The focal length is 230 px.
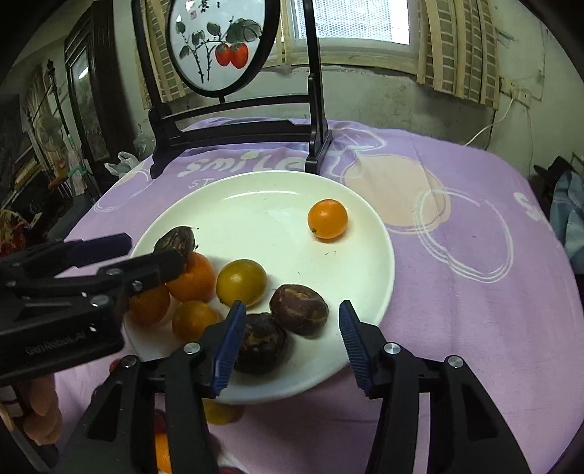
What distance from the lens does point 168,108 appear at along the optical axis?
0.375m

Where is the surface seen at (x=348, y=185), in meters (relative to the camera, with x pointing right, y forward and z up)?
(0.073, 0.286, 0.085)

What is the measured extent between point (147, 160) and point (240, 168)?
1.016 ft

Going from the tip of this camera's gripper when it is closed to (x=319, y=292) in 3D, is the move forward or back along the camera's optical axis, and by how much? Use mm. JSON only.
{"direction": "forward", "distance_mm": 56}

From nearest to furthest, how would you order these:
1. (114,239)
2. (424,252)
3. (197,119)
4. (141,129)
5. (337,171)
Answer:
(114,239), (424,252), (337,171), (197,119), (141,129)

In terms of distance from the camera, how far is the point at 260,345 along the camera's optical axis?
13.1 cm

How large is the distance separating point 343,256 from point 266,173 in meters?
0.147

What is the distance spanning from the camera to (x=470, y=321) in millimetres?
144

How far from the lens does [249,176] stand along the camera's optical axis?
0.273m

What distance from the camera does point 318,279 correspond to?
195 millimetres

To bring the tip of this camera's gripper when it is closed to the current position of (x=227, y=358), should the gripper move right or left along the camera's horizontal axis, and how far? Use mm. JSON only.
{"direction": "left", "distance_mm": 27}

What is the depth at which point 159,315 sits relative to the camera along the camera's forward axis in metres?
0.153

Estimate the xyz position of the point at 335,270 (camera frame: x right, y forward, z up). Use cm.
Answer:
(3.8, 19.8, -1.9)

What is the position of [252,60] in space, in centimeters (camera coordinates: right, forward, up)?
(-5.7, 22.7, 26.2)

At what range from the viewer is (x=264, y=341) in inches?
5.23

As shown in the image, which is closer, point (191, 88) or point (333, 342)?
point (333, 342)

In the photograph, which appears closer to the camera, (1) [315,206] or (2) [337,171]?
(1) [315,206]

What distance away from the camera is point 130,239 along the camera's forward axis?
0.149 m

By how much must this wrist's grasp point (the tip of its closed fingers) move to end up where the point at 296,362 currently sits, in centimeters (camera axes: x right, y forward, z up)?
(0.1, 1.0, -4.1)

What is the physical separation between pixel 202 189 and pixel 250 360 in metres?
0.220

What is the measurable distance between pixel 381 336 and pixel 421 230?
0.177 m

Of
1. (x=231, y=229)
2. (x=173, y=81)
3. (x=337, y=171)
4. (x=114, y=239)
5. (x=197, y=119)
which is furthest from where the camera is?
(x=197, y=119)

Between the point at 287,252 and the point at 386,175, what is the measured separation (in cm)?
18.3

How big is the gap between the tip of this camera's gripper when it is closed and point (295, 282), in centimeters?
6.6

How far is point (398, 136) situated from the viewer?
36.5cm

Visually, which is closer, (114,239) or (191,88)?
(114,239)

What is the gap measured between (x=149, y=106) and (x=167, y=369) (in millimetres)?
1174
